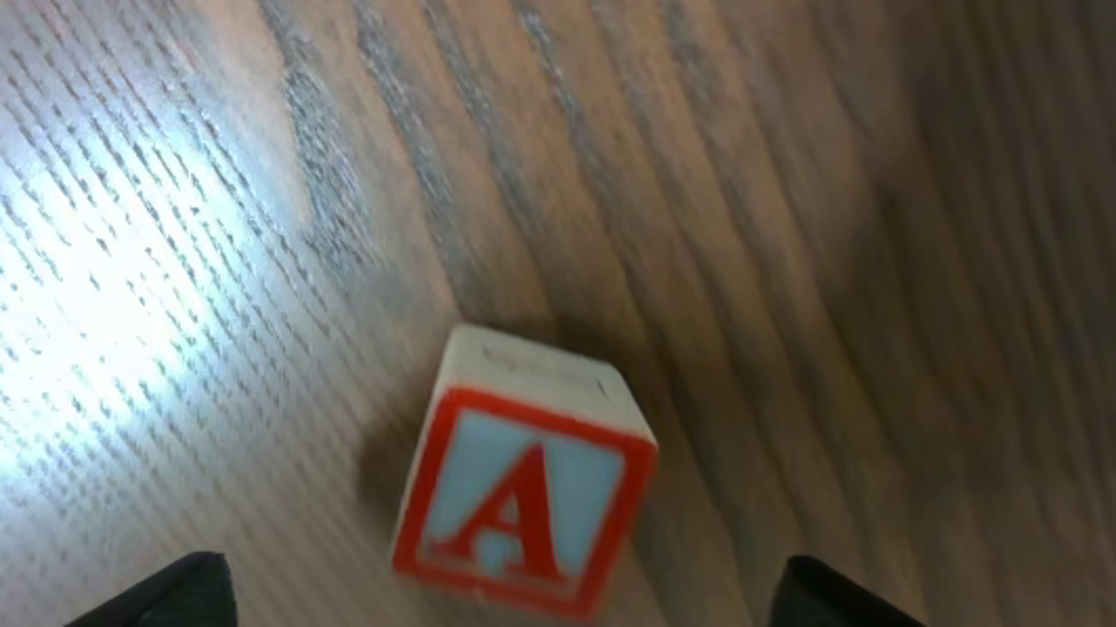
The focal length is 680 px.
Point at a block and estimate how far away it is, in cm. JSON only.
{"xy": [535, 451], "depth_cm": 8.9}
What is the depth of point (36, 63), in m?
0.10
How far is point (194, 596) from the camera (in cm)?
8.6
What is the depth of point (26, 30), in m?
0.10
